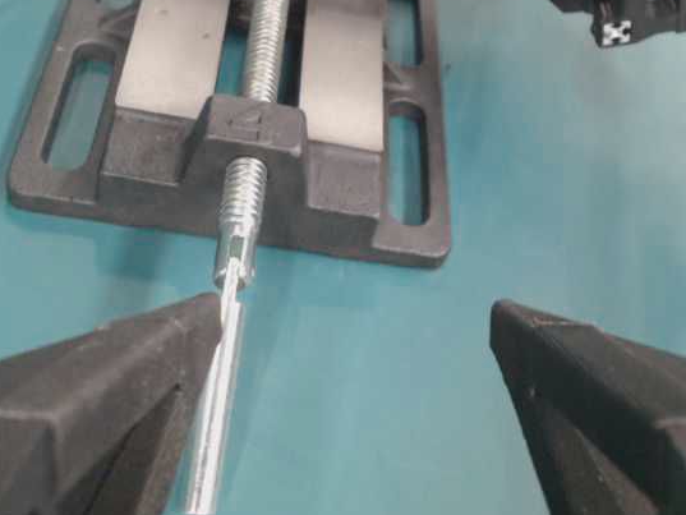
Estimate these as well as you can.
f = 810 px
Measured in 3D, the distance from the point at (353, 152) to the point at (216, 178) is 5.5 centimetres.
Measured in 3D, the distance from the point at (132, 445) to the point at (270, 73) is 18.2 centimetres.
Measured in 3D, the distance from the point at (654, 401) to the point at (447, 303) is 20.2 centimetres.
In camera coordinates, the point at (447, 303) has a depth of 30.2 centimetres.
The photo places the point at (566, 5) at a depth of 31.7 centimetres.
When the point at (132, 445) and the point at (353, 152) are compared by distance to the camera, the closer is the point at (132, 445).
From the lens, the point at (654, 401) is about 10.0 centimetres away.
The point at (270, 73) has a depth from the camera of 28.8 centimetres.
